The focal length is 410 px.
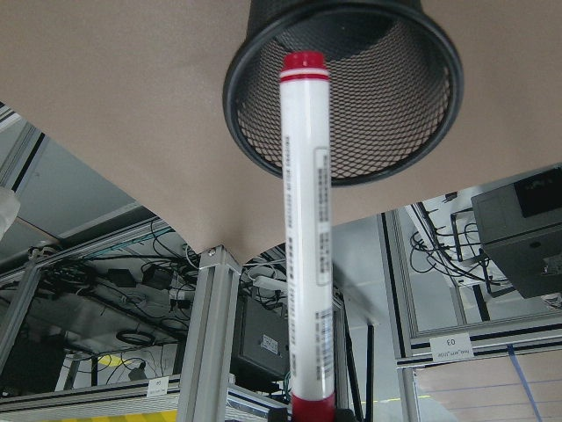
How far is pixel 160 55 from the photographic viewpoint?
26.5 centimetres

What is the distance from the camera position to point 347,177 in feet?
0.669

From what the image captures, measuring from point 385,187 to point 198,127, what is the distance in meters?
0.168

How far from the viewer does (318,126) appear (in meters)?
0.121

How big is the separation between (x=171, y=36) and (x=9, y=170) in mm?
862

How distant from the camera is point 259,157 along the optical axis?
19.0 centimetres

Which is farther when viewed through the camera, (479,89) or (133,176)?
(133,176)

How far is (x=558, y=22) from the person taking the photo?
9.38 inches

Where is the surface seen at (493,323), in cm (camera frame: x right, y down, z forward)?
(45.3, 23.6, 87.0)

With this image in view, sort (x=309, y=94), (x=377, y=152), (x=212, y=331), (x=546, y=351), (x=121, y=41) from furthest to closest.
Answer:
(x=546, y=351)
(x=212, y=331)
(x=121, y=41)
(x=377, y=152)
(x=309, y=94)

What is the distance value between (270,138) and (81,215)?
1959 millimetres

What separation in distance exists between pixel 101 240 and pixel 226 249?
5.621 ft

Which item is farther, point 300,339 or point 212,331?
point 212,331

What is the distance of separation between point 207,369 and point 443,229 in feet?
5.203

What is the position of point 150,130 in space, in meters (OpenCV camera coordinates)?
(-0.101, -0.064, 0.317)

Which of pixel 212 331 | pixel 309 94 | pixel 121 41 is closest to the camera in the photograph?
pixel 309 94

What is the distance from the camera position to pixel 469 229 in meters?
1.708

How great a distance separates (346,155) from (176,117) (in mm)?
153

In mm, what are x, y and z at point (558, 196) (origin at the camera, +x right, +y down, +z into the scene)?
(928, -54, 1361)

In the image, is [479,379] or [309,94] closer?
[309,94]

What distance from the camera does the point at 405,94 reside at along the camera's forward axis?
0.670 ft

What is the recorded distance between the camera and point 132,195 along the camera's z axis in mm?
383

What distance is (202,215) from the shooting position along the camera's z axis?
40.2 cm
